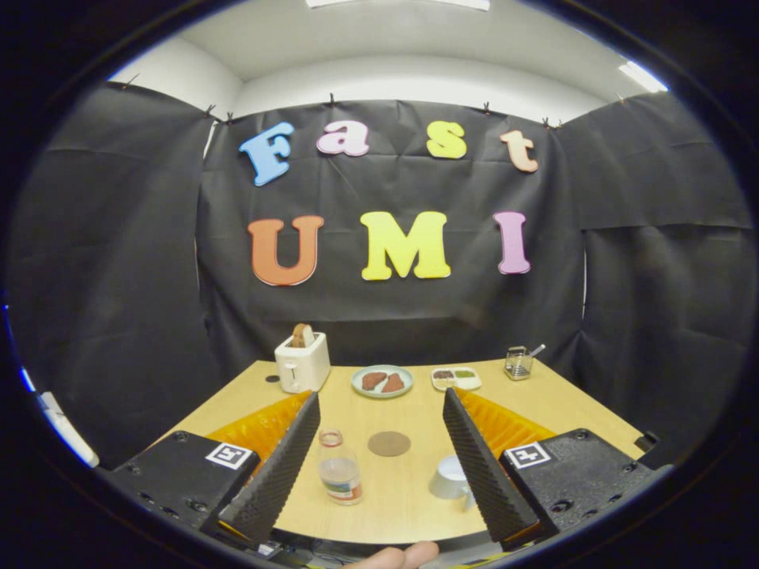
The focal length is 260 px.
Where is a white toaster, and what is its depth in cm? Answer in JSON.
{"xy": [301, 363], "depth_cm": 69.3}
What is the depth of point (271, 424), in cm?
10.0
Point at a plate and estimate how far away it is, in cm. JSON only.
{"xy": [383, 381], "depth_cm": 78.2}
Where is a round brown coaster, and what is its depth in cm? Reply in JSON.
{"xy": [388, 444], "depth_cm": 47.7}
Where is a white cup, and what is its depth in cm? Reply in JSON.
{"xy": [450, 476], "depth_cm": 29.5}
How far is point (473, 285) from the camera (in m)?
0.978
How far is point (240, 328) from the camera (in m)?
0.993
